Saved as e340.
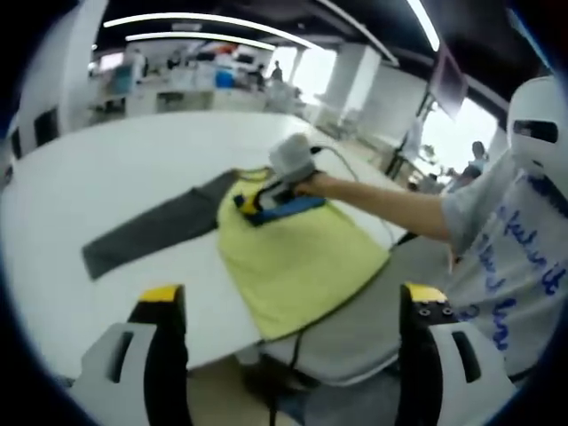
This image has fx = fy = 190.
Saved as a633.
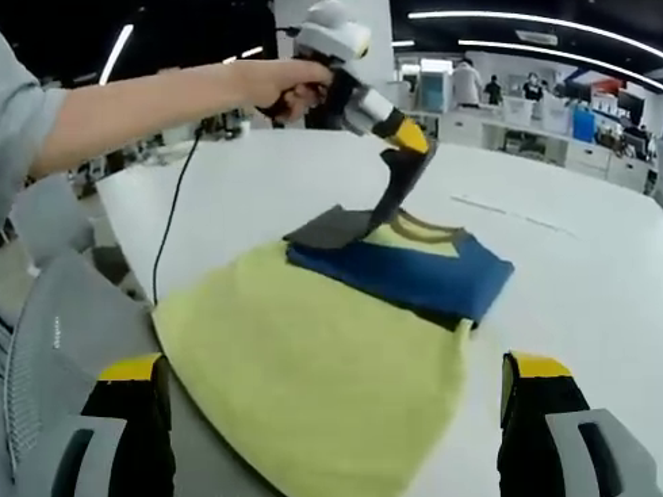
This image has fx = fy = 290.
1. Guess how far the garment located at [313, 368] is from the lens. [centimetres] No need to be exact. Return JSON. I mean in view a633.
{"result_cm": 26}
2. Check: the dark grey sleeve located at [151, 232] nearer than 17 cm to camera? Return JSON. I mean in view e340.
{"result": false}
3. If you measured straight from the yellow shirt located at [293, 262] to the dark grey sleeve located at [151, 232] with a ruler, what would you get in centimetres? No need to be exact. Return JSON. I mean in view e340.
{"result_cm": 29}
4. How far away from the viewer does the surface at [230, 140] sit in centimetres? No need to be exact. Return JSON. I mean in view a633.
{"result_cm": 156}
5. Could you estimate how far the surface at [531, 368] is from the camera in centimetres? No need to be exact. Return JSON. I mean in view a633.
{"result_cm": 8}
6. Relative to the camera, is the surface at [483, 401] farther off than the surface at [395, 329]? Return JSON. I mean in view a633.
{"result": false}
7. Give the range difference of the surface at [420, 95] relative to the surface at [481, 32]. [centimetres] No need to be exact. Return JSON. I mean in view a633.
{"result_cm": -190}
